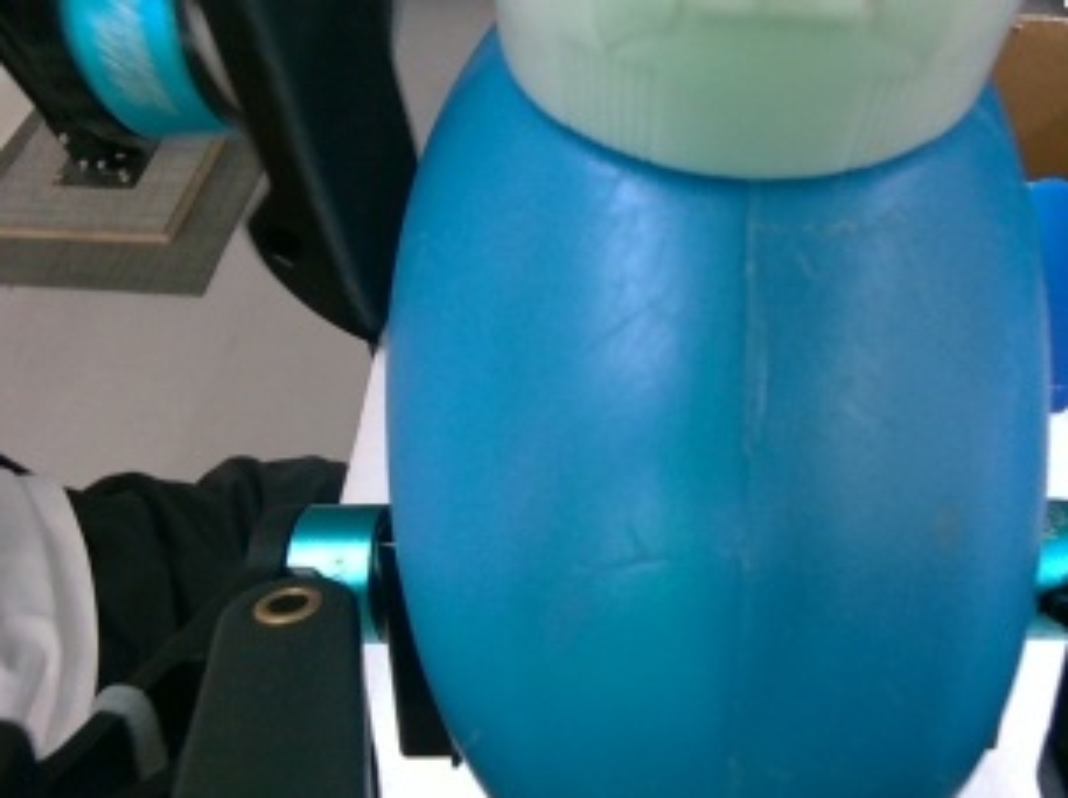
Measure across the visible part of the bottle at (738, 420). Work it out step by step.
Actual size ≈ 4.3 cm
Edges: (390, 420), (1045, 420)
Size in pixels = 1045 − 390 = 655 px
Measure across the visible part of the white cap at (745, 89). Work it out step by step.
Actual size ≈ 2.4 cm
Edges: (526, 89), (978, 89)
Size in pixels = 978 − 526 = 452 px
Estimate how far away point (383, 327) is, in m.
0.075
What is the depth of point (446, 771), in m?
0.332
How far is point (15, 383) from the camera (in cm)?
139.1
